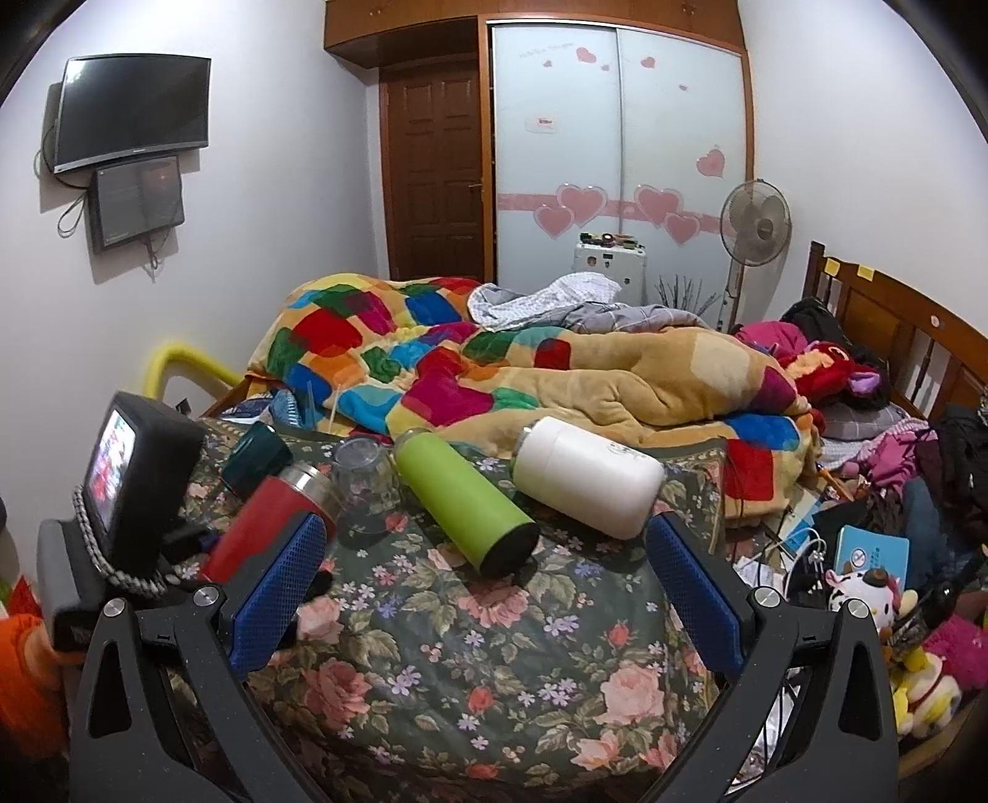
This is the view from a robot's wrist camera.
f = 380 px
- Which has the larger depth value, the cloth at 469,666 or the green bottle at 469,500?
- the green bottle
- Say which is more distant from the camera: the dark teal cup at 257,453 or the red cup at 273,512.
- the dark teal cup
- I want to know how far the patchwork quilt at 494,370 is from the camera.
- around 815 millimetres
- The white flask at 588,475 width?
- around 81 millimetres
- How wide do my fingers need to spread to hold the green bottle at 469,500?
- around 63 millimetres
